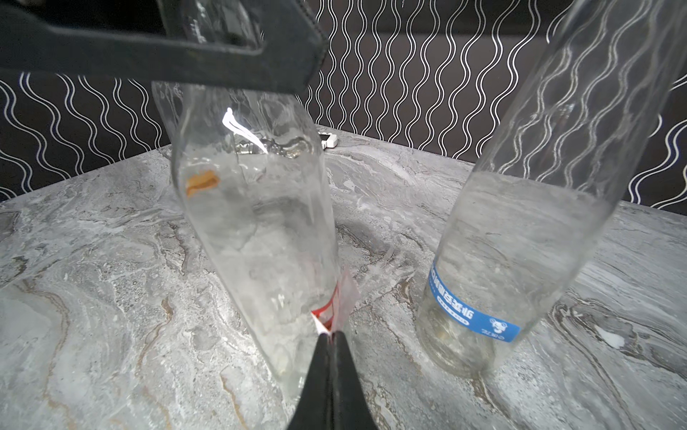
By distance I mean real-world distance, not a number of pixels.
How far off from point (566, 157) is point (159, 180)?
56.6 centimetres

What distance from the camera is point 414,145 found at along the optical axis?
2.033 ft

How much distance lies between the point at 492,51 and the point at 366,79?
0.273 meters

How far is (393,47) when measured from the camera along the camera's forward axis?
1.809 feet

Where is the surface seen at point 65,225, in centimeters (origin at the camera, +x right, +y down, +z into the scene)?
(-40.3, 2.1, 36.1)

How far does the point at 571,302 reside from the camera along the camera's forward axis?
267 millimetres

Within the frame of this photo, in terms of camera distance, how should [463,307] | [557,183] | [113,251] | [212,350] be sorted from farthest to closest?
[113,251], [212,350], [463,307], [557,183]

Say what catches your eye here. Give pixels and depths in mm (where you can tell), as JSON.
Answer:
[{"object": "blue label", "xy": [472, 316], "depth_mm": 163}, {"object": "tilted clear bottle", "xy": [256, 223]}]

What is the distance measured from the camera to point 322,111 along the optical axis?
28.82 inches

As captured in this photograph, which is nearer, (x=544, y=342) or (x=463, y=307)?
(x=463, y=307)

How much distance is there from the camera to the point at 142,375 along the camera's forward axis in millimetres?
210

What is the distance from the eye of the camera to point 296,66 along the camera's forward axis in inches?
2.68

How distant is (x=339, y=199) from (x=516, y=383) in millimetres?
300

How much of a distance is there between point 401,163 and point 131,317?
1.608ft

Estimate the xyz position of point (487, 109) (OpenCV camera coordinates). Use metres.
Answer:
(0.325, -0.197, 0.504)

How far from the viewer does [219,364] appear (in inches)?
8.54

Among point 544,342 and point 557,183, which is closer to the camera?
point 557,183

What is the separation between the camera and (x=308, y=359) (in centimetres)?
17.6
